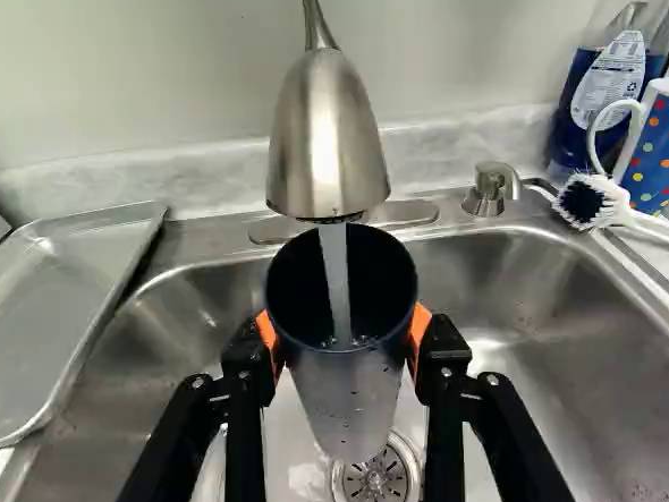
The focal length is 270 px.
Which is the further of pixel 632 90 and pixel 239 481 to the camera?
pixel 632 90

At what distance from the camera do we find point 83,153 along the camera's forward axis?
1.313ft

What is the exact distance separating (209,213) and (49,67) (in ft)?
0.816

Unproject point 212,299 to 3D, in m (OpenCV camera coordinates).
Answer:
(-0.168, 0.067, 0.377)

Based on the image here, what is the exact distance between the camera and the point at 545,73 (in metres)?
0.364

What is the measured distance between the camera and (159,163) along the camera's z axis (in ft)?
1.286

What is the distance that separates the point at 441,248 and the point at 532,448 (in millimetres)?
287

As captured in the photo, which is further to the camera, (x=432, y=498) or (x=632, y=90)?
(x=632, y=90)

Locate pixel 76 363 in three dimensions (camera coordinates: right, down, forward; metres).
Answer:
(-0.224, 0.098, 0.235)

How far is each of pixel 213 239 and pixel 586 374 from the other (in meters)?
0.508

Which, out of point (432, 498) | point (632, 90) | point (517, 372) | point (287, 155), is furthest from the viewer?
point (517, 372)

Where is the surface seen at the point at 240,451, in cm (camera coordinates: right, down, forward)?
(-3.2, 6.9, 9.2)

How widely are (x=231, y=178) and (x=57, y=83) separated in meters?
0.233

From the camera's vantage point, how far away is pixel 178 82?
0.351 metres

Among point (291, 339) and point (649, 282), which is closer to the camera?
point (291, 339)

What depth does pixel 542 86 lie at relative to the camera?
37.5 cm

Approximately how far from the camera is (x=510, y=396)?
10.8cm

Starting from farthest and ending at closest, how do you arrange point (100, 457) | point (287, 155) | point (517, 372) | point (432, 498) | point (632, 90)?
point (517, 372)
point (632, 90)
point (100, 457)
point (287, 155)
point (432, 498)

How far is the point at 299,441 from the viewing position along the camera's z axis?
0.375 metres

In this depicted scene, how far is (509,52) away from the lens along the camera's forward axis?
347 mm

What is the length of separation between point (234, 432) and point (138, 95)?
43.2 cm

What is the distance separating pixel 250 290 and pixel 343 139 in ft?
1.051

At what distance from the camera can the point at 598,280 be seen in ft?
0.931
